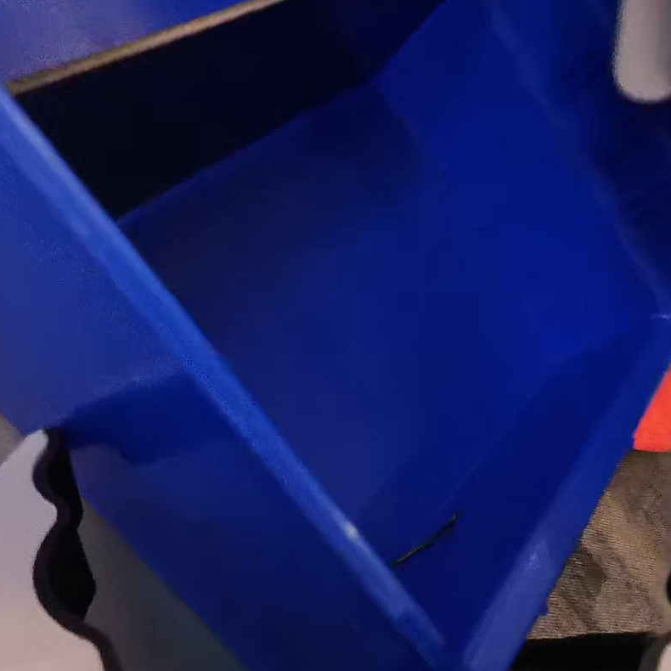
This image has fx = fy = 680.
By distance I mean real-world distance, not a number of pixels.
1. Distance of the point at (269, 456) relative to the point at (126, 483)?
5.5 centimeters.
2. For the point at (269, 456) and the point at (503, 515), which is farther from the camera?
The point at (503, 515).
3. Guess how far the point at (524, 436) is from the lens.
23.5 centimeters.
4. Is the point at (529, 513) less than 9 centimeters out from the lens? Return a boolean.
False
